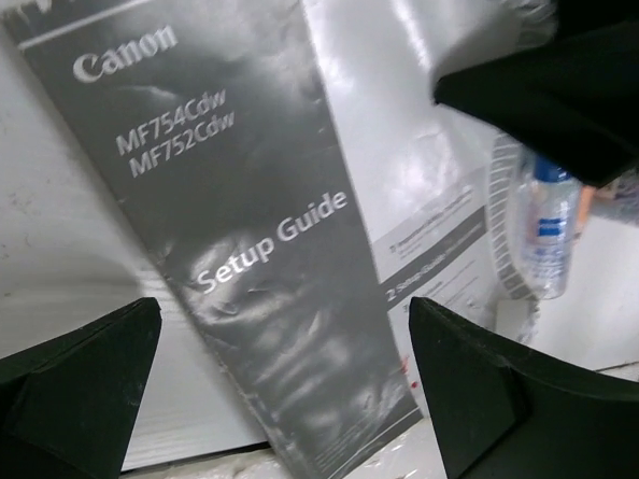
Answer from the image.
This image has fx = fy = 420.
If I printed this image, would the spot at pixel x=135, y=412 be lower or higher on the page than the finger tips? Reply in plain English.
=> The spot at pixel x=135, y=412 is lower in the image.
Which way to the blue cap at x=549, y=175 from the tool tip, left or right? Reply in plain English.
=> In this image, the blue cap at x=549, y=175 sits on the gripper's right.
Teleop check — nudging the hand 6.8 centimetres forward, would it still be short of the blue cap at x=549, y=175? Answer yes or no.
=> yes
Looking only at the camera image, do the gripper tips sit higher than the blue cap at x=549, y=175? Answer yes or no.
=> No.
